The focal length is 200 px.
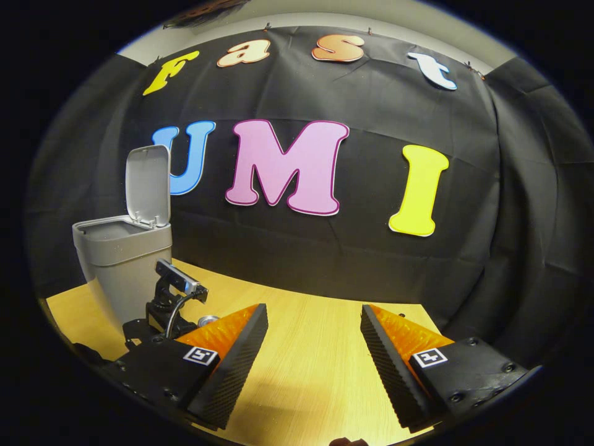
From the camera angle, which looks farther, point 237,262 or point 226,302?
point 237,262

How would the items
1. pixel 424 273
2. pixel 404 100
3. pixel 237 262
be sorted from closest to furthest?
1. pixel 404 100
2. pixel 424 273
3. pixel 237 262

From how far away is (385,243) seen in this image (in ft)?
1.861

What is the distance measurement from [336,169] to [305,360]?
0.568 m

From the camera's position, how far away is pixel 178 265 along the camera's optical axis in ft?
2.429

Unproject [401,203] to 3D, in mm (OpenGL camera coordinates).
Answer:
(310, 68, -528)

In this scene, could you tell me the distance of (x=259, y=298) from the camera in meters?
0.605

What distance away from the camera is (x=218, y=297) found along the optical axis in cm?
56.8

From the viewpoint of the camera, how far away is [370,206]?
54.7 cm

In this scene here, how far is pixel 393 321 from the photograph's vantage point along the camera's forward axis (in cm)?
10.0

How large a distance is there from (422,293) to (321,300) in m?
0.388

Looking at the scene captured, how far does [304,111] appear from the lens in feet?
1.718

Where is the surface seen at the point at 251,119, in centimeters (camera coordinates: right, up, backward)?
(-15.5, 38.3, -55.4)

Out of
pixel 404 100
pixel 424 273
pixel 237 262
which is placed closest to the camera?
pixel 404 100

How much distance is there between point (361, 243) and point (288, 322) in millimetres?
347

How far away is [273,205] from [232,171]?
0.192 metres

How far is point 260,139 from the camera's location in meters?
0.559

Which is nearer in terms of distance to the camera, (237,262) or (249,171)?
(249,171)

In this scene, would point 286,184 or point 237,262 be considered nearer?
point 286,184

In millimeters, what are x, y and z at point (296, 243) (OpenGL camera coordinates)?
(-1, -72, -622)

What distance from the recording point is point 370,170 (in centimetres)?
52.2

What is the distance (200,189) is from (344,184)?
1.620 feet

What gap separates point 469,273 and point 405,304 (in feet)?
1.017
